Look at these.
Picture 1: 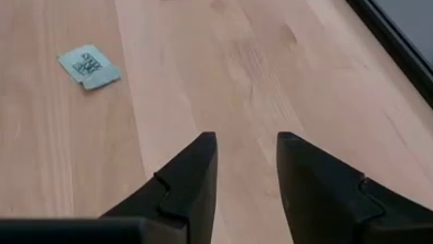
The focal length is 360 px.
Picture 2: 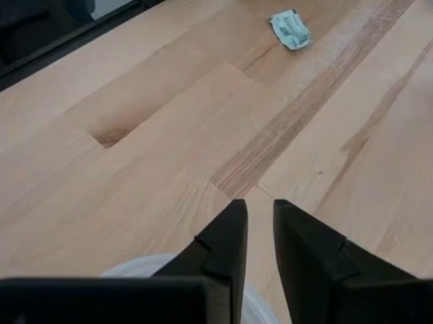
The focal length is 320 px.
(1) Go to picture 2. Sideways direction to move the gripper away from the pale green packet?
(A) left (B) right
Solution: A
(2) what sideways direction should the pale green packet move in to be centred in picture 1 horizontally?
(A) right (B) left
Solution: A
